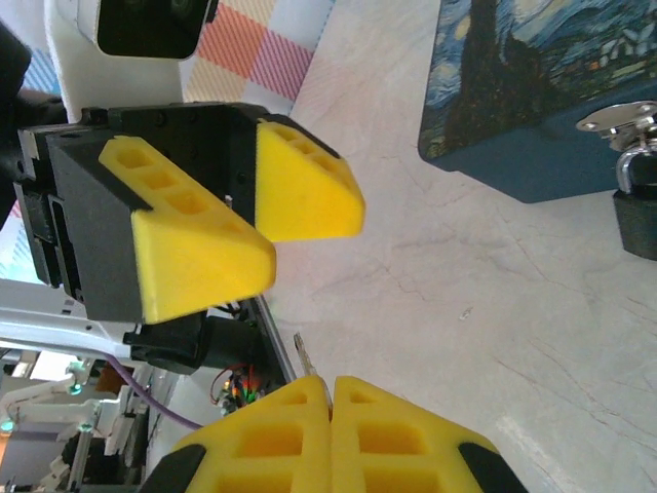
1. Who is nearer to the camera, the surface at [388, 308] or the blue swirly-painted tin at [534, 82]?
The blue swirly-painted tin at [534, 82].
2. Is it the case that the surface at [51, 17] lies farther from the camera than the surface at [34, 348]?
No.
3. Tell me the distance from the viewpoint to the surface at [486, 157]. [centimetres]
17.5 cm.
